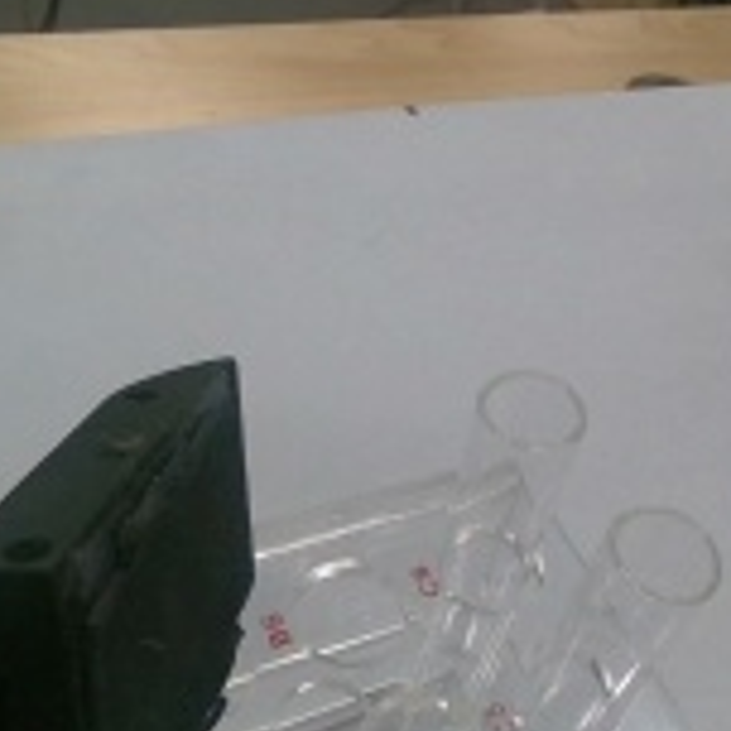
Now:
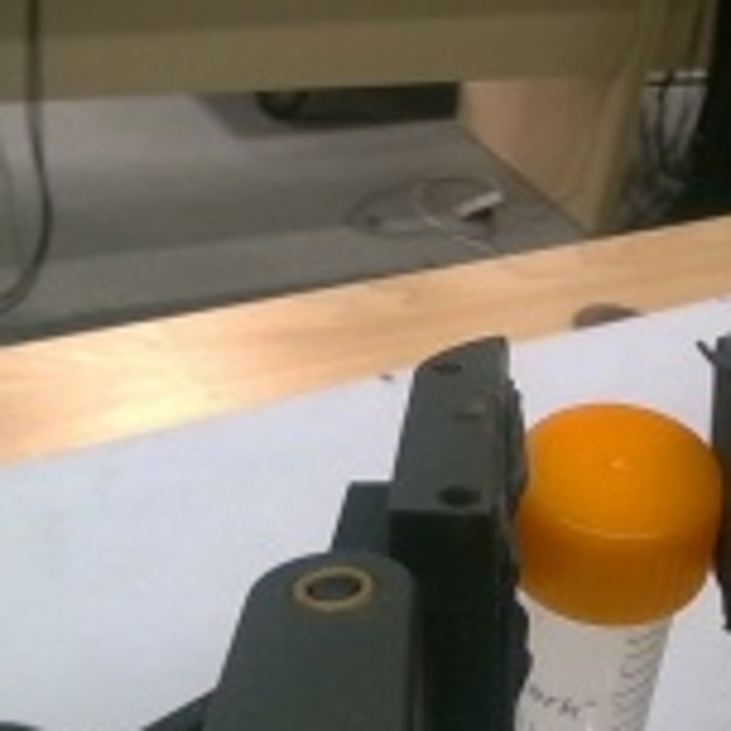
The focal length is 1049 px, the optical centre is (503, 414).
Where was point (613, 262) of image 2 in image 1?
[676, 34]
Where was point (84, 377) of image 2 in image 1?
[62, 77]
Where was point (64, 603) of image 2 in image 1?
[11, 302]
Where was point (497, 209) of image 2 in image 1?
hidden
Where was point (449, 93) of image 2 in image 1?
out of view
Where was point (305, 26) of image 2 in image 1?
out of view
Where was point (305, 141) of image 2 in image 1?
out of view
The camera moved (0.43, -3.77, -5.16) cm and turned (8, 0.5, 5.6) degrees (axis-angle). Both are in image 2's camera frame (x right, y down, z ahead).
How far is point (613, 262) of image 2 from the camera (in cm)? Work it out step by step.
In image 1: (676, 34)
Lens distortion: small
Corrected for the turn = (676, 34) rotated by (-8, -0.5, -5.6) degrees = (631, 179)
Shift in y = 179 − 262 = -83 px
Pixels from centre = 179 − 414 = -235 px
Depth = (focal length × move down − pixels from centre × move ahead) ÷ shift = (1049 × (-3.77) − (-235) × (-5.16)) ÷ (-83) = (-3954.73 − 1212.6) ÷ (-83) = -5167.33 ÷ (-83) = 62.3 cm
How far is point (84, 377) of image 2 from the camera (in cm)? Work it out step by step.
In image 1: (62, 77)
Lens distortion: small
Corrected for the turn = (62, 77) rotated by (-8, -0.5, -5.6) degrees = (42, 275)
Shift in y = 275 − 377 = -102 px
Pixels from centre = 275 − 414 = -139 px
Depth = (focal length × move down − pixels from centre × move ahead) ÷ shift = (1049 × (-3.77) − (-139) × (-5.16)) ÷ (-102) = (-3954.73 − 717.24) ÷ (-102) = -4671.97 ÷ (-102) = 45.8 cm
